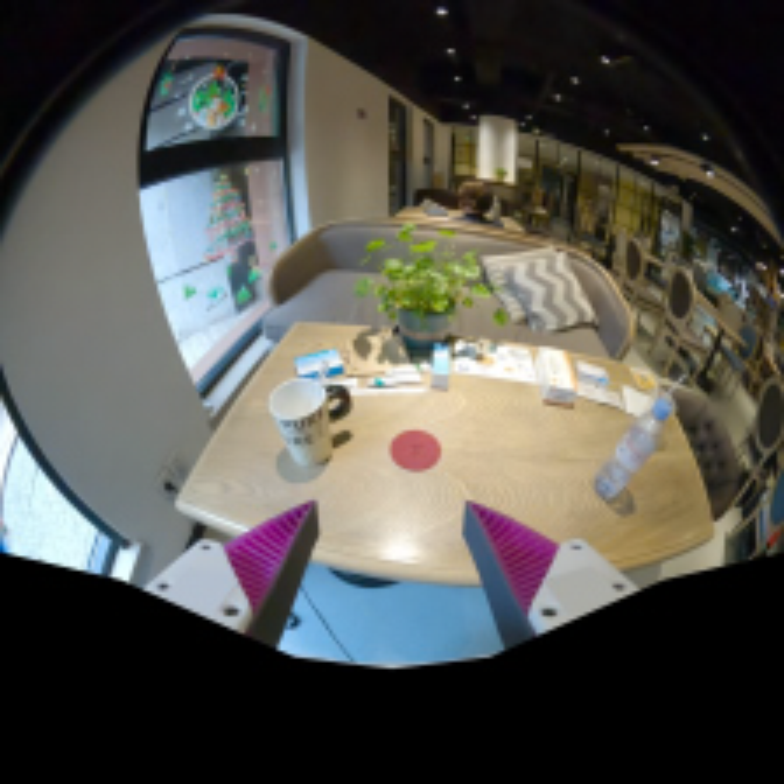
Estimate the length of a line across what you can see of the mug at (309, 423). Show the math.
Physical size ≈ 14.0 cm
Endpoints: (309, 379), (309, 463)
Size in the image = 463 - 379 = 84 px
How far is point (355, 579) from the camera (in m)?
0.957
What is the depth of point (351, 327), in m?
0.864
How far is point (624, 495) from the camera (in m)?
0.439
